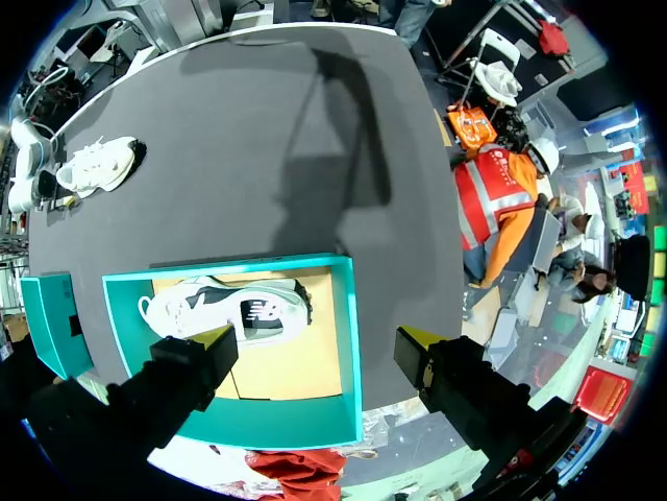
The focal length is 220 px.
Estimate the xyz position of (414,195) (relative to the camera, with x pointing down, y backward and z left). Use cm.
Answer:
(-10.5, -39.6, -17.1)

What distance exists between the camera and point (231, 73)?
0.349 m

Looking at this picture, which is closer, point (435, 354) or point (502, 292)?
point (435, 354)

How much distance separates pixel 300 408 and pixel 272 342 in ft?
0.600

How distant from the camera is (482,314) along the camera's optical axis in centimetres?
126.4

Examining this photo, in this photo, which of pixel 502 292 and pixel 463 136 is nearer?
pixel 463 136

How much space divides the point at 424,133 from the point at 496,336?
66.74 inches

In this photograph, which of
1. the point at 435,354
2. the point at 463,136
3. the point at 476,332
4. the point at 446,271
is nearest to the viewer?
the point at 435,354

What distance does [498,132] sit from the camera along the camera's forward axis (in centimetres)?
117.7

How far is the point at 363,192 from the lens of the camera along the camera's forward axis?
0.384 m

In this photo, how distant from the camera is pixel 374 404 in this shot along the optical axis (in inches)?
15.44

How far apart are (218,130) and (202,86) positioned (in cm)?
16.0

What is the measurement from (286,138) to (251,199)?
13.1cm

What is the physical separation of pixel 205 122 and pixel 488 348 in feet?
6.720

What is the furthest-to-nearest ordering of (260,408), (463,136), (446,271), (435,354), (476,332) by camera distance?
1. (476,332)
2. (463,136)
3. (446,271)
4. (260,408)
5. (435,354)

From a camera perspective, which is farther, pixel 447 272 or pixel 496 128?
pixel 496 128

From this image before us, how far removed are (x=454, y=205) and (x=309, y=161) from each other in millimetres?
315

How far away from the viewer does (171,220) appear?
0.345 meters

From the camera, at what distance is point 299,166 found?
0.371m

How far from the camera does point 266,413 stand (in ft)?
1.043

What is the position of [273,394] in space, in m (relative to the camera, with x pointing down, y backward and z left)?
(0.285, -0.361, 0.104)

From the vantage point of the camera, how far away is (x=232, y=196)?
1.176 feet

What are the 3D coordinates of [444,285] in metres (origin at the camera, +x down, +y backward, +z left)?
(0.074, -0.407, -0.245)
